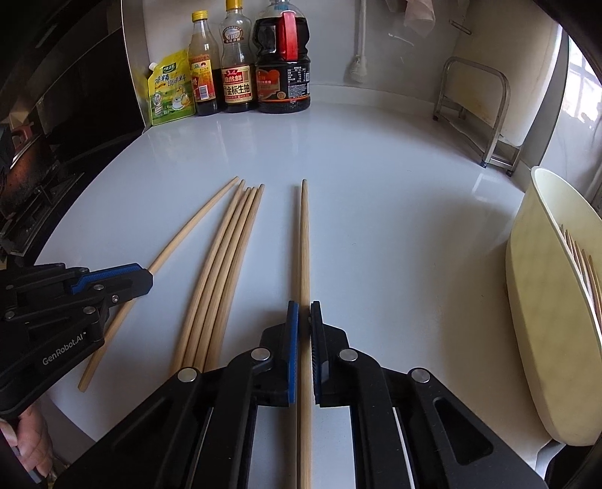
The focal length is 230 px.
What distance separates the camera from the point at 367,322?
0.128 metres

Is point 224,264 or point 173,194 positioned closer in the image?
point 224,264

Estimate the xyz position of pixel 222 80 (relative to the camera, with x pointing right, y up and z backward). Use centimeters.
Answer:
(-15.2, 33.6, -32.5)

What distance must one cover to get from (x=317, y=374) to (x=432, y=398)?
0.132ft

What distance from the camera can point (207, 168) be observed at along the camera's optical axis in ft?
0.791

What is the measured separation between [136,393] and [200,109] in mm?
488

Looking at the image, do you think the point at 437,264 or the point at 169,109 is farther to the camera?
the point at 169,109

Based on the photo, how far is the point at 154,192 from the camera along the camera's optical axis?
0.717 ft

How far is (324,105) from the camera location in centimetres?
39.1

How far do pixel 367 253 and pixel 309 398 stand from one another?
10.4 cm

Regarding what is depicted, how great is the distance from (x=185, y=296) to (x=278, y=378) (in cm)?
10.1

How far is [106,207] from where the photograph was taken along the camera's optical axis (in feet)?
0.695

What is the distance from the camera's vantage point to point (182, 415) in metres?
0.047

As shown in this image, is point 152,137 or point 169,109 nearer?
point 152,137

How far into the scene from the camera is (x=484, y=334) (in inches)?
4.56

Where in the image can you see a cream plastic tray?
[546,301]

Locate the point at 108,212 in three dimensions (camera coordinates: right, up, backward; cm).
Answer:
(-23.6, 5.4, -20.4)

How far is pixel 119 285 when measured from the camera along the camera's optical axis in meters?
0.107
